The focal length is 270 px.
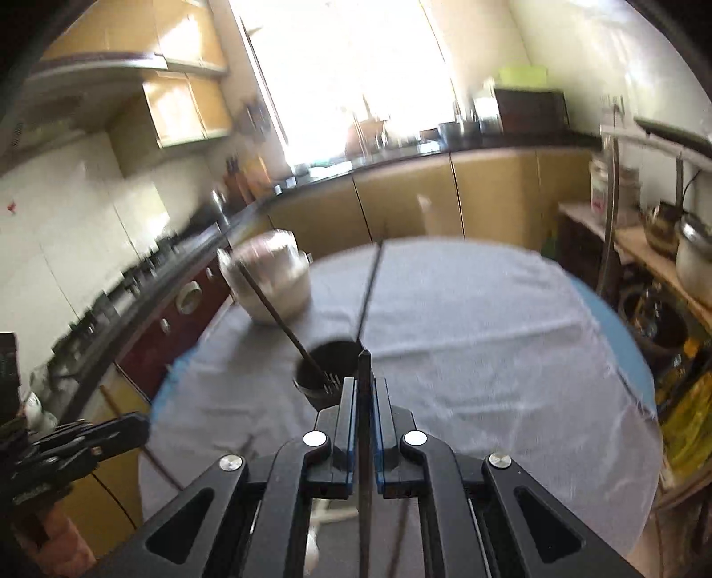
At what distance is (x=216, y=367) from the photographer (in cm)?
50.0

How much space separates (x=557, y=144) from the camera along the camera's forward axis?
0.82 meters

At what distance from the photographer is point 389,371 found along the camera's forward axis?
377 mm

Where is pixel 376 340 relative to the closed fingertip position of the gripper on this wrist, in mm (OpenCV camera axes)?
(23, 7, 305)

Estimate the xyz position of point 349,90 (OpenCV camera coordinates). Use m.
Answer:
(-0.067, -1.363, 1.254)

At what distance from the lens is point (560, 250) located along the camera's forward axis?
1078 millimetres

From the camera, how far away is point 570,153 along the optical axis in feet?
2.70

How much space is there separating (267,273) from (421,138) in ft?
4.27

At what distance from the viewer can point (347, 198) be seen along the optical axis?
1105mm

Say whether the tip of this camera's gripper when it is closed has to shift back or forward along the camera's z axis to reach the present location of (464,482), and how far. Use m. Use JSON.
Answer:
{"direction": "back", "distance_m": 0.065}

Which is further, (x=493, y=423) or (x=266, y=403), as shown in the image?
(x=266, y=403)

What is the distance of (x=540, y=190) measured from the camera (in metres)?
0.97

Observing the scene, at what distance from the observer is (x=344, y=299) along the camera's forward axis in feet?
1.84

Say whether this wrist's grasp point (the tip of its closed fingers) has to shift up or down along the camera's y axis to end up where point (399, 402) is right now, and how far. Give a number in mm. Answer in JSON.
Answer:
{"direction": "down", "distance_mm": 76}

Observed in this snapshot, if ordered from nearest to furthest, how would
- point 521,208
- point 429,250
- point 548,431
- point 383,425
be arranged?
point 383,425
point 548,431
point 429,250
point 521,208

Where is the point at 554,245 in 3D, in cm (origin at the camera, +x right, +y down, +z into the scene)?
(96.3, -34.0, 108.1)

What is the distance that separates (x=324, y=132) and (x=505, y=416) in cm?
176.5

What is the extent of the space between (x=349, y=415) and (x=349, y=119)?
156.5cm

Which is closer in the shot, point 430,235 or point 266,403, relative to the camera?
point 266,403

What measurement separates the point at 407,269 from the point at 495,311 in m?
0.23

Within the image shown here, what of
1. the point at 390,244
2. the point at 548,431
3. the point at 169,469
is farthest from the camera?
the point at 390,244

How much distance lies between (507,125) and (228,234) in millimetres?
1341

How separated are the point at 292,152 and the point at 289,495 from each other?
187.0 centimetres

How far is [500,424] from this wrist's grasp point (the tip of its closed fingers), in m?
0.22

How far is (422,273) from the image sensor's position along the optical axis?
0.55 meters

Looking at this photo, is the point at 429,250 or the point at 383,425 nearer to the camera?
the point at 383,425

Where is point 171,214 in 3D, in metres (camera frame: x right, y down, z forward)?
(-1.049, -0.553, 1.181)
